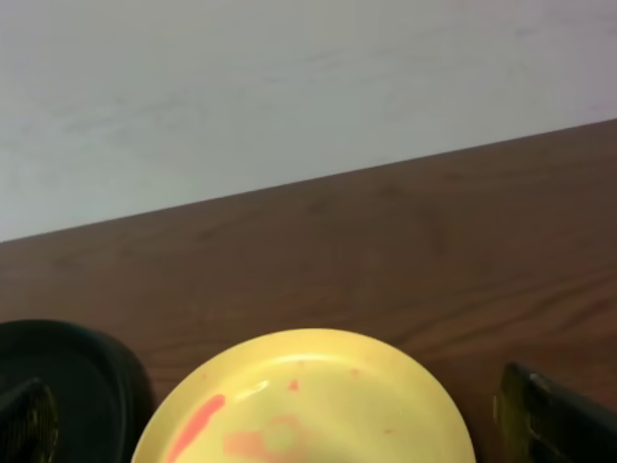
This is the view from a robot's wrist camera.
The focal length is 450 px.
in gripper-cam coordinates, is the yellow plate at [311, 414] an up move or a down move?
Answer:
down
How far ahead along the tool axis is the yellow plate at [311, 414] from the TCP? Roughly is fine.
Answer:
about 14 cm
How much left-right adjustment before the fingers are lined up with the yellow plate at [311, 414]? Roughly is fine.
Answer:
3 cm to the right
